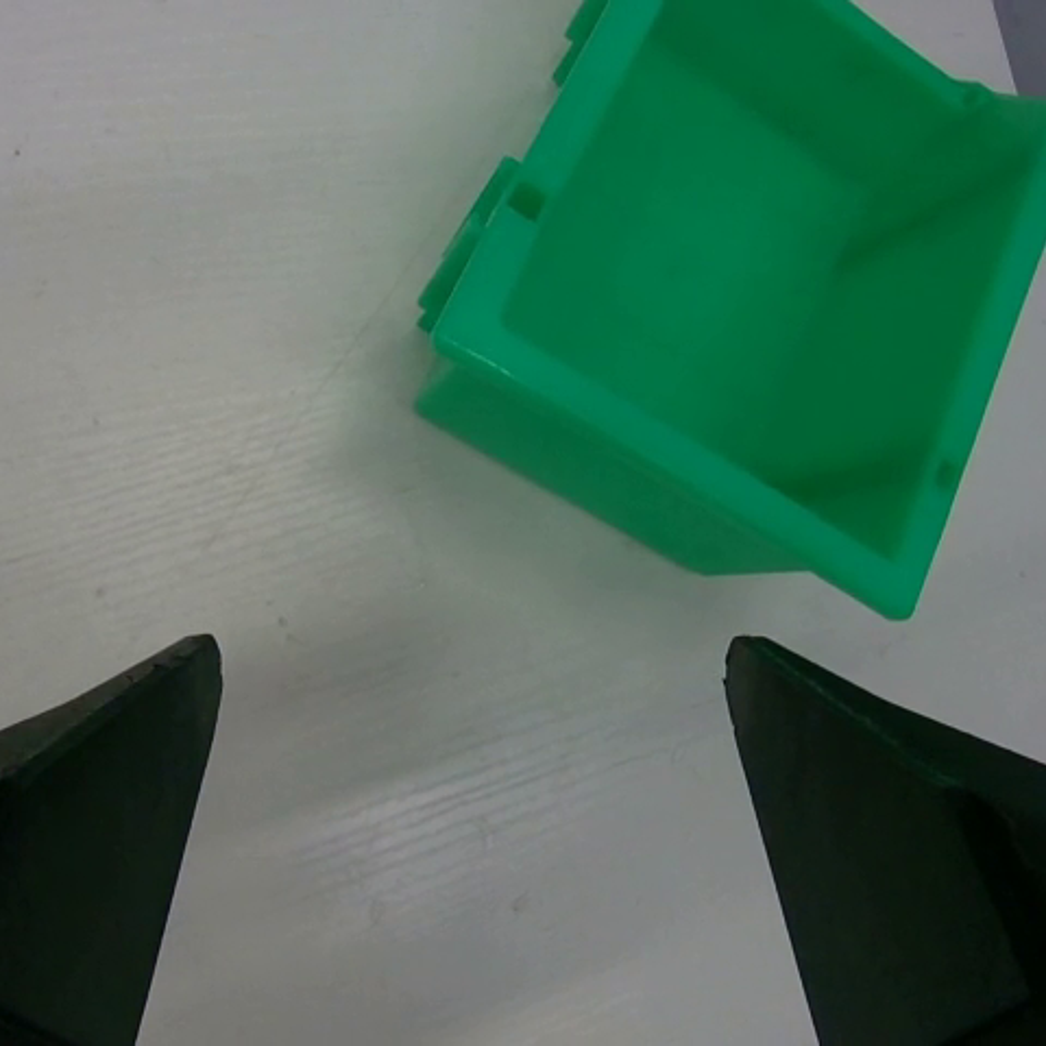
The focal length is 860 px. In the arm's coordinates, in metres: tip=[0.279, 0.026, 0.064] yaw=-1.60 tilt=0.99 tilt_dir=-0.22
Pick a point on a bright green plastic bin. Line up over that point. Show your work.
Bright green plastic bin: at (724, 317)
Spot straight below the gripper: (399, 630)
Gap right in the picture ≈ 0.098 m
Gap up in the picture ≈ 0.094 m
Picture right, in the arm's axes = (cos(yaw), sin(yaw)) = (cos(-1.60), sin(-1.60)) = (-0.029, -1.000)
Picture up, in the arm's axes = (-sin(yaw), cos(yaw)) = (1.000, -0.029)
Move = gap right × picture right + gap up × picture up = 0.098 × (-0.029, -1.000) + 0.094 × (1.000, -0.029) = (0.091, -0.101) m
New position = tip + move = (0.279, 0.026) + (0.091, -0.101) = (0.370, -0.075) m
Length of the move = √(0.091² + (-0.101)²) = 0.136 m
Lined up already (within 0.02 m)? 0.136 ≥ 0.02, so no
